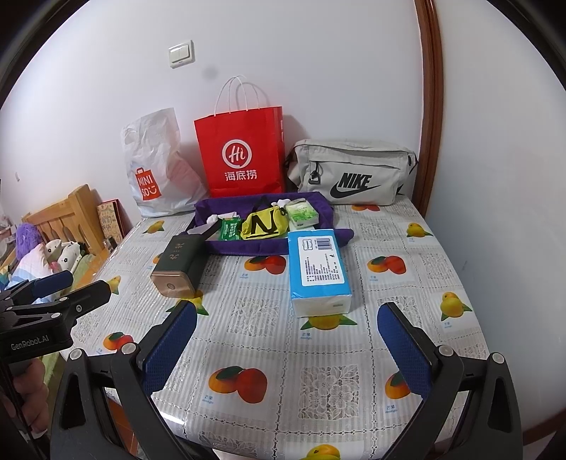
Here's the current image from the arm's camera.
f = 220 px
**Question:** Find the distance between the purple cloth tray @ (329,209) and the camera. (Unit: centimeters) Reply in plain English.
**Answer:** I'd estimate 51.9 cm.

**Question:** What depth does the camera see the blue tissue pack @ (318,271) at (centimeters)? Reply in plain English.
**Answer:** It's roughly 33.2 cm from the lens.

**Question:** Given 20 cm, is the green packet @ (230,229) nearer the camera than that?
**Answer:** no

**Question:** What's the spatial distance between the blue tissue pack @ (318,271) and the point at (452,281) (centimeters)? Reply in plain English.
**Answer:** Close to 29.8 cm.

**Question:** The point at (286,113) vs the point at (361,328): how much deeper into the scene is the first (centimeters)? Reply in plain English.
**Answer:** Roughly 28.5 cm.

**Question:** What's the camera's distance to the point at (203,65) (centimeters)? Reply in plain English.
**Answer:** It's about 48.3 cm away.

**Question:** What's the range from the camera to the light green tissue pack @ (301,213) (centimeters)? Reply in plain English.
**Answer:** It's 46.9 cm away.

